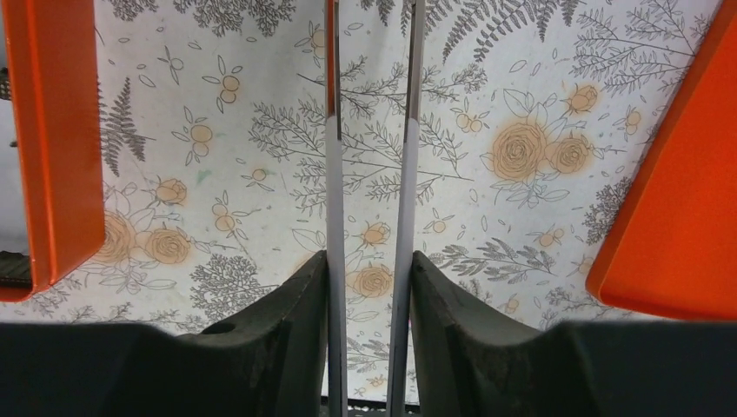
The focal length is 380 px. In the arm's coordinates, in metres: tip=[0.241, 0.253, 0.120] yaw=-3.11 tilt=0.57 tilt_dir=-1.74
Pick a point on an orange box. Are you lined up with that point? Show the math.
Orange box: pixel (664, 271)
Going straight down, the gripper lands at: (351, 186)
Gap right in the picture ≈ 0.265 m
Gap up in the picture ≈ -0.086 m
Picture right, in the arm's axes = (cos(yaw), sin(yaw)) = (cos(-3.11), sin(-3.11)) = (-1.000, -0.032)
Picture up, in the arm's axes = (-sin(yaw), cos(yaw)) = (0.032, -1.000)
Move = gap right × picture right + gap up × picture up = 0.265 × (-1.000, -0.032) + (-0.086) × (0.032, -1.000) = (-0.268, 0.078) m
Target = tip + move = (0.241, 0.253) + (-0.268, 0.078) = (-0.027, 0.331) m
Length of the move = √((-0.268)² + 0.078²) = 0.279 m
Lined up (within 0.02 m)? 0.279 ≥ 0.02, so no
